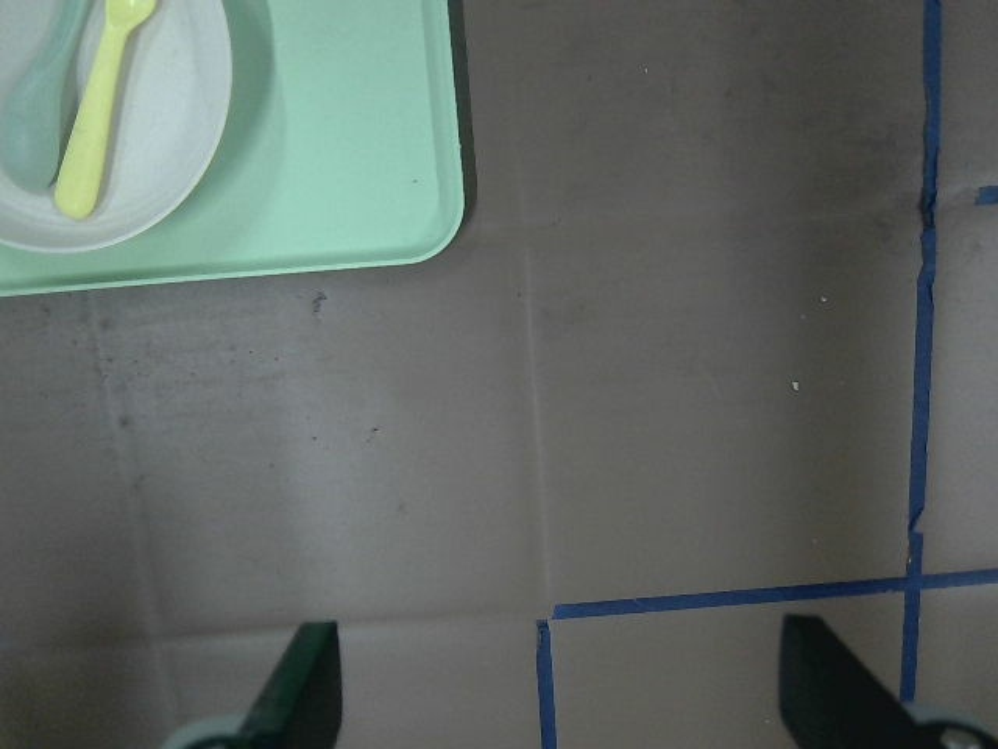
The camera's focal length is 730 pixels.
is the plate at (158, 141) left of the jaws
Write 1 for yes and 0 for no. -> 1
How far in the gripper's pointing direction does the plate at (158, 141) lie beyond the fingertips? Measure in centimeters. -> about 25.9 cm
